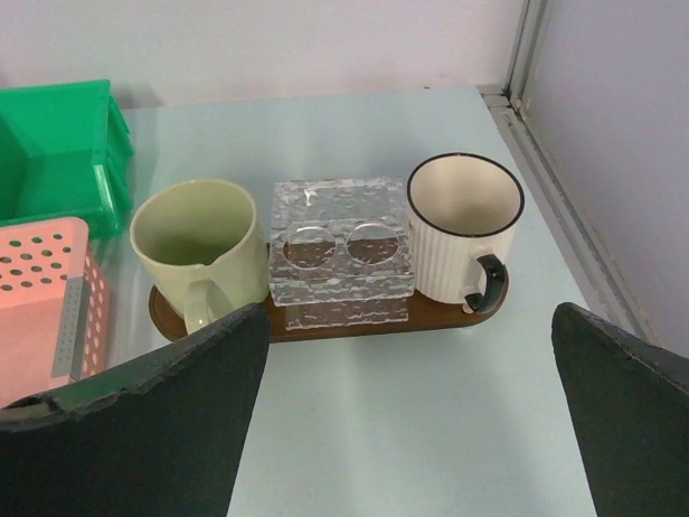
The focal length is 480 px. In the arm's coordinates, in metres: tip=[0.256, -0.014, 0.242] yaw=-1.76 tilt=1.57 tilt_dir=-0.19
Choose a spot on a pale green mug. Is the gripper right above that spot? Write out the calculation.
Pale green mug: pixel (200, 237)
Spot straight below the gripper: (402, 499)
Error right in the image ≈ -0.166 m
Error up in the image ≈ 0.177 m
Image right, in the arm's axes = (cos(yaw), sin(yaw)) = (cos(-1.76), sin(-1.76)) = (-0.188, -0.982)
Image up, in the arm's axes = (-sin(yaw), cos(yaw)) = (0.982, -0.188)
Move = error right × image right + error up × image up = -0.166 × (-0.188, -0.982) + 0.177 × (0.982, -0.188) = (0.205, 0.130) m
New position = tip + move = (0.256, -0.014) + (0.205, 0.130) = (0.461, 0.116) m
Distance to move = √(0.205² + 0.130²) = 0.243 m
Lined up (within 0.02 m)? 0.243 ≥ 0.02, so no
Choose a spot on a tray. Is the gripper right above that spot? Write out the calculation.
Tray: pixel (447, 313)
Spot straight below the gripper: (402, 499)
Error right in the image ≈ 0.037 m
Error up in the image ≈ 0.137 m
Image right, in the arm's axes = (cos(yaw), sin(yaw)) = (cos(-1.76), sin(-1.76)) = (-0.188, -0.982)
Image up, in the arm's axes = (-sin(yaw), cos(yaw)) = (0.982, -0.188)
Move = error right × image right + error up × image up = 0.037 × (-0.188, -0.982) + 0.137 × (0.982, -0.188) = (0.128, -0.062) m
New position = tip + move = (0.256, -0.014) + (0.128, -0.062) = (0.384, -0.076) m
Distance to move = √(0.128² + (-0.062)²) = 0.142 m
Lined up (within 0.02 m)? 0.142 ≥ 0.02, so no
